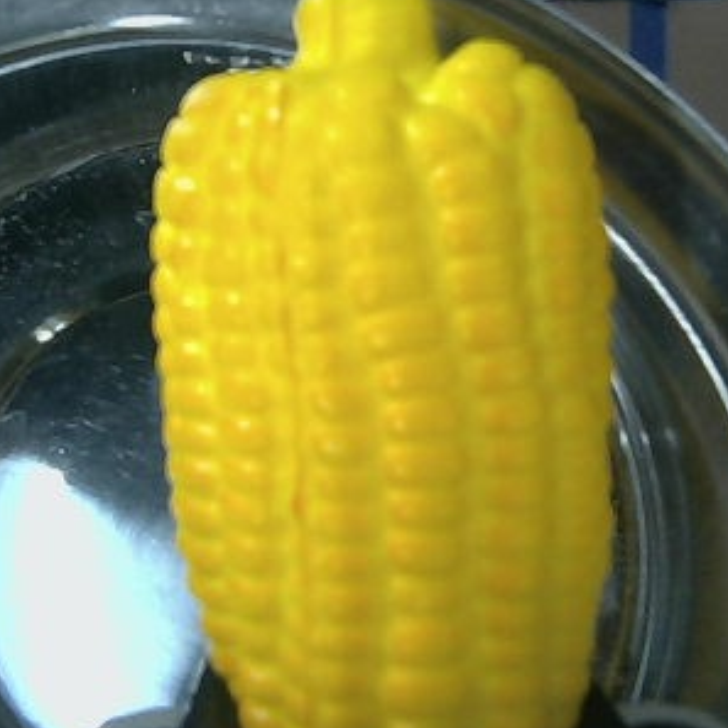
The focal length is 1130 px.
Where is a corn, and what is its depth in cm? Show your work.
Position in the image: (383, 268)
Endpoints: (163, 401), (609, 401)
Span in the image = 609 - 163 = 446 px
Physical span ≈ 5.0 cm
Distance from the camera = focal length * physical span / span in the image = 1130 * 5.0 / 446 = 12.7 cm
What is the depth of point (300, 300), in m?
0.120
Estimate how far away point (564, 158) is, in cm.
12.5
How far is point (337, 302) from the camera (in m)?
0.118
